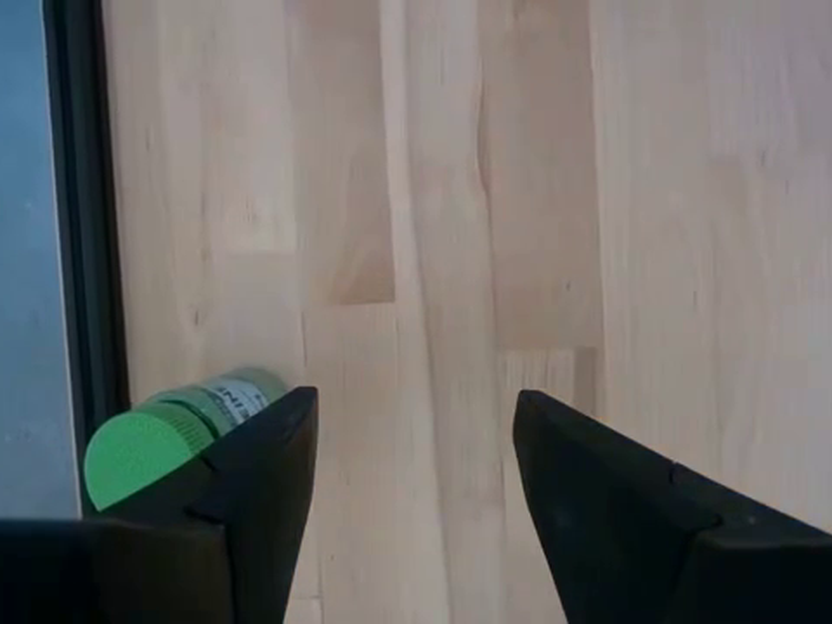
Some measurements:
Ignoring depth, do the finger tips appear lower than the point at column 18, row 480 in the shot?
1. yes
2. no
2.
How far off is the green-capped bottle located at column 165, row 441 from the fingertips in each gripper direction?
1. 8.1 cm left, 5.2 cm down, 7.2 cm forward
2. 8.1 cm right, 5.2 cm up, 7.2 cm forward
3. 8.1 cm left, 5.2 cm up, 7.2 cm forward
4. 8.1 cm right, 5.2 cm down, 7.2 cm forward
1.
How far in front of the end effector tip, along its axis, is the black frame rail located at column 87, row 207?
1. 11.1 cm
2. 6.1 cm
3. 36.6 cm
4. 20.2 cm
4.
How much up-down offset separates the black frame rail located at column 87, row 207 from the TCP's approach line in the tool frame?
0.9 cm up.
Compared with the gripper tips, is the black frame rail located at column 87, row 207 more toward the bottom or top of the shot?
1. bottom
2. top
2.
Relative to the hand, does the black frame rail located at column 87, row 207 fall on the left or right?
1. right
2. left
2.
